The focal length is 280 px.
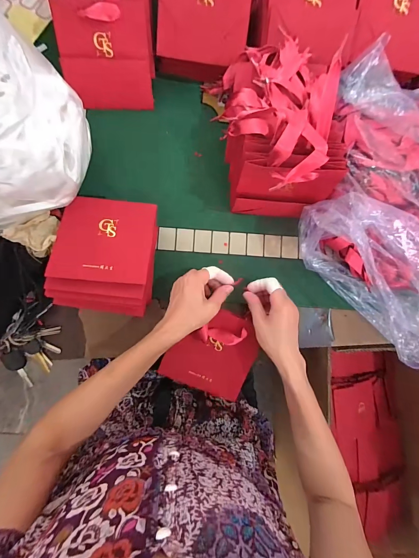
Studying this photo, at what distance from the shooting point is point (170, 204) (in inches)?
20.23

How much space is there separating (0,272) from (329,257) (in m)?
0.56

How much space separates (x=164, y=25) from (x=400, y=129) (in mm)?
402

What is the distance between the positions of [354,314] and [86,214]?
0.48 meters

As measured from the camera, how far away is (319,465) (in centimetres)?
38.7

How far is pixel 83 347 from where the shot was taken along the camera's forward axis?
46.9 centimetres

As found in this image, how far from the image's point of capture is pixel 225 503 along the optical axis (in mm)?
285

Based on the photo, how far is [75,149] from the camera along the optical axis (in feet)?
1.25

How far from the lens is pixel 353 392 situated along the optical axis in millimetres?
744

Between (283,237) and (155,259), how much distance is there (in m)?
0.23

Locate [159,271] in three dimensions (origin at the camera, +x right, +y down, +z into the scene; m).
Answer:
(-0.085, -0.013, 0.482)

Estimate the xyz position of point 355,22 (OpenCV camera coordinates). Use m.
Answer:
(0.231, -0.407, 0.446)

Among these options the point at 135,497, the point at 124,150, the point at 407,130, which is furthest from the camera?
the point at 124,150

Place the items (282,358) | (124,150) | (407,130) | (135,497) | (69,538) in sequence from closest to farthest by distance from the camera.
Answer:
(69,538) < (135,497) < (282,358) < (407,130) < (124,150)

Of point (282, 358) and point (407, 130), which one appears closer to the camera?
point (282, 358)

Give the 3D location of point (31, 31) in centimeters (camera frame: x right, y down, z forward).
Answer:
(-31.0, -43.1, 48.9)

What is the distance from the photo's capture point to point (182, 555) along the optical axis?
0.23 meters

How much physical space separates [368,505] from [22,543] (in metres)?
0.84

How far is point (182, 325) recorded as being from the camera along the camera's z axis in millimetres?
389

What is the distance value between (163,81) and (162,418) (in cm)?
60.1

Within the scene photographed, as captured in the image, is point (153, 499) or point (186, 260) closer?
point (153, 499)

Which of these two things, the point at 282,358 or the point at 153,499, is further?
the point at 282,358

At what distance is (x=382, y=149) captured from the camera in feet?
1.44
